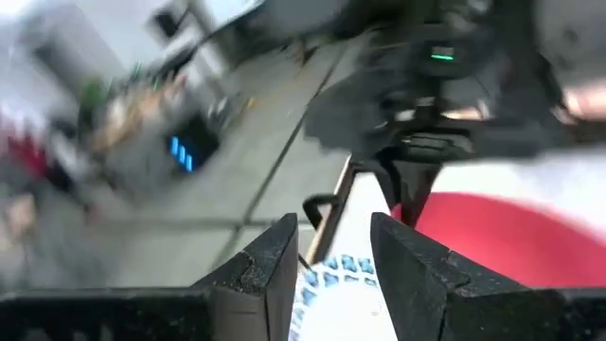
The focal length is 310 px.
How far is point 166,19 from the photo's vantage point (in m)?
3.71

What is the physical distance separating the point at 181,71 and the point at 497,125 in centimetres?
406.3

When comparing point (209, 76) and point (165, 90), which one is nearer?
point (165, 90)

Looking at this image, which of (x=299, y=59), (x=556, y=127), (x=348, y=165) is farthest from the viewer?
(x=299, y=59)

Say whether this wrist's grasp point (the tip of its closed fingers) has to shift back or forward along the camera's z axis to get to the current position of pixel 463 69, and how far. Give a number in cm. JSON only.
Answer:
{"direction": "forward", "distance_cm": 7.7}

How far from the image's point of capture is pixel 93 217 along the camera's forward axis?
3.81 meters

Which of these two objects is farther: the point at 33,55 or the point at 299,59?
the point at 299,59

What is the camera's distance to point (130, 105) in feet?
10.26

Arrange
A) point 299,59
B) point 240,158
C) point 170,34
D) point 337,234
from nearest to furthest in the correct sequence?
point 337,234, point 240,158, point 170,34, point 299,59

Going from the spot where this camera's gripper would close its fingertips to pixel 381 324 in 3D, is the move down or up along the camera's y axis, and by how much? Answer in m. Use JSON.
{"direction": "down", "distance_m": 0.170}

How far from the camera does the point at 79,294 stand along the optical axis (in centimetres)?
3.5

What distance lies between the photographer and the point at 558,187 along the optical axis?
0.49 metres

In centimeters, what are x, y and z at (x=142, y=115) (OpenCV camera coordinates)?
(-166.1, -59.4, 310.1)

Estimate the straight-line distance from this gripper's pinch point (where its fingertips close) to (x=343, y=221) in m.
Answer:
0.55

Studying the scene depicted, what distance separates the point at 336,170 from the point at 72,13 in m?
3.88

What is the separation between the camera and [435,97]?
7.76 inches

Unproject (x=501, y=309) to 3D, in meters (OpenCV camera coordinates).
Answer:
(0.029, 0.020, 0.045)

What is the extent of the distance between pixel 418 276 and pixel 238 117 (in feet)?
14.11

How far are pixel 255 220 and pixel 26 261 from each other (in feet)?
5.23

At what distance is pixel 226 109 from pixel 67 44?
6.629ft

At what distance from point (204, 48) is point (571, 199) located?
4498mm

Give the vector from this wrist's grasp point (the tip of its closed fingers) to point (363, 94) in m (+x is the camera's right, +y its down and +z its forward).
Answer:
(0.023, -0.064, 0.065)

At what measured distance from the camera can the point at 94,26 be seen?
150.04 inches

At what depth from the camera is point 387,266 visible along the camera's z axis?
0.09 m

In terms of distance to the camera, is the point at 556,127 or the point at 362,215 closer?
the point at 556,127

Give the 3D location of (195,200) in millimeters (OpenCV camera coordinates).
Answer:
(-1047, 255, 2908)

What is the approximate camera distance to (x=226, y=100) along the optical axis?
170.00 inches
